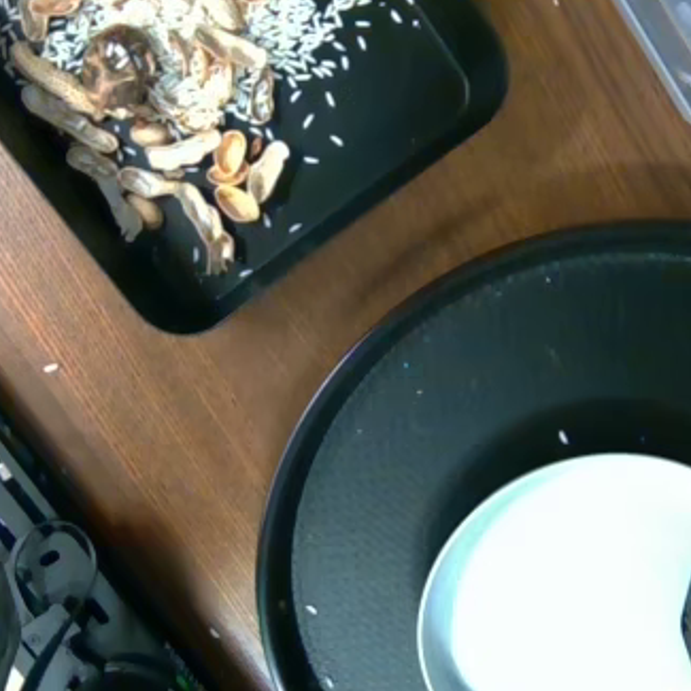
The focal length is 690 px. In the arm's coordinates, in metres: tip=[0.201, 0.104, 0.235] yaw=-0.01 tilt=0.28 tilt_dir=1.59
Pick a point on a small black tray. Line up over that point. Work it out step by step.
Small black tray: pixel (419, 94)
Spot straight below the gripper: (362, 336)
Error right in the picture: about 0.025 m
Error up in the picture: about 0.112 m
Picture right, in the arm's axes = (cos(yaw), sin(yaw)) = (cos(-0.01), sin(-0.01)) = (1.000, -0.010)
Picture up, in the arm's axes = (-sin(yaw), cos(yaw)) = (0.010, 1.000)
Move = error right * picture right + error up * picture up = 0.025 * (1.000, -0.010) + 0.112 * (0.010, 1.000) = (0.026, 0.112) m
Target = tip + move = (0.201, 0.104) + (0.026, 0.112) = (0.227, 0.216) m
Distance to move = sqrt(0.026^2 + 0.112^2) = 0.115 m
Lined up to begin with (within 0.02 m)? 0.115 >= 0.02, so no
